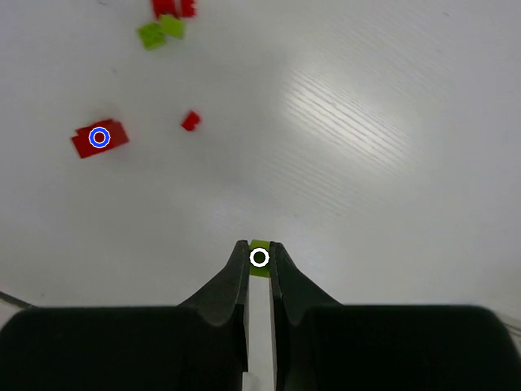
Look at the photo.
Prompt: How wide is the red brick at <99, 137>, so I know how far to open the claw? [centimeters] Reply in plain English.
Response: A grasp on the red brick at <99, 137> requires a jaw opening of about 2.5 cm.

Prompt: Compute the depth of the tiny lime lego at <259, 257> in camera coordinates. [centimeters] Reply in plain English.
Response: Looking through the camera, the tiny lime lego at <259, 257> is about 14.1 cm away.

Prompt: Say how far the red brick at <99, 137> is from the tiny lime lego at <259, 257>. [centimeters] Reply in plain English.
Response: The Euclidean distance from the red brick at <99, 137> to the tiny lime lego at <259, 257> measures 19.1 cm.

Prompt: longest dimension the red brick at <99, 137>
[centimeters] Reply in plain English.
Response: The longest side of the red brick at <99, 137> is approximately 4.1 cm.

